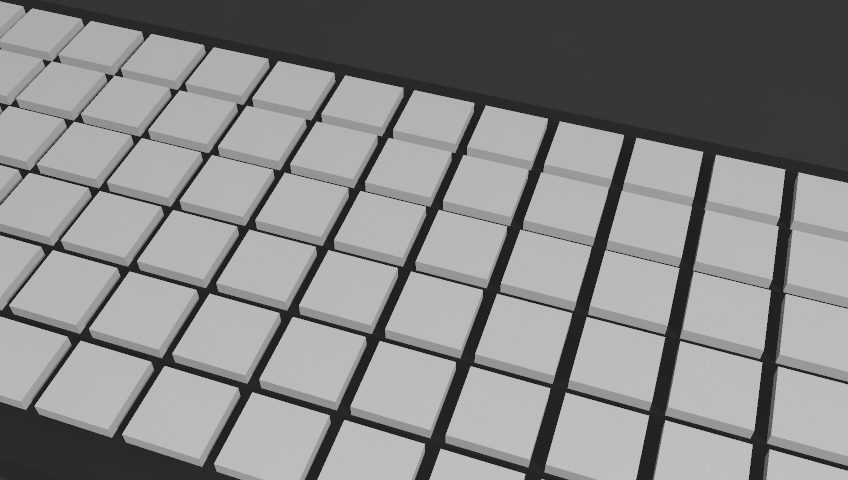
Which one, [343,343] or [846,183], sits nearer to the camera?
[343,343]

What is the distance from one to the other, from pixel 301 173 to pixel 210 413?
0.068 metres

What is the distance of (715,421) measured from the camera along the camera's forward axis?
175 mm

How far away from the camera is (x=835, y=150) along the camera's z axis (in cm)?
24.8

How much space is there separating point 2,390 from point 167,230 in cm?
4.8

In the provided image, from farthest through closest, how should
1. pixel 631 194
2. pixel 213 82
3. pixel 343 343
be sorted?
pixel 213 82 → pixel 631 194 → pixel 343 343

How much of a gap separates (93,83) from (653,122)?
14.9 centimetres

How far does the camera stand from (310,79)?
24.2cm

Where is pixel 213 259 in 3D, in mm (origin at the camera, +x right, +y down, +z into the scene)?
(-45, 4, 202)

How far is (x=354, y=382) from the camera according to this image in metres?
0.184

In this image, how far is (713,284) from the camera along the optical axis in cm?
19.6

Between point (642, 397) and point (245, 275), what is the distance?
0.279ft

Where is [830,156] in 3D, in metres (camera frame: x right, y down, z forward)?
(0.107, -0.022, 0.247)

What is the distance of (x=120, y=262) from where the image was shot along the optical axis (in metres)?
0.204

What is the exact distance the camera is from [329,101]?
23.6 cm

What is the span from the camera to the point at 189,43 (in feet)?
0.828

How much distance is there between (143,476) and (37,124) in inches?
4.07

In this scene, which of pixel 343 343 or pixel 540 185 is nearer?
pixel 343 343

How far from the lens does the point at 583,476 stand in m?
0.168

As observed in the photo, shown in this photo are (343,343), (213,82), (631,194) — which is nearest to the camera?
(343,343)

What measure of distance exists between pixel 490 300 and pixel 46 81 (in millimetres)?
132

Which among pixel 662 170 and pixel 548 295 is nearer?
pixel 548 295

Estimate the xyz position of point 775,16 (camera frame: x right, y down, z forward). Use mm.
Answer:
(108, -69, 288)
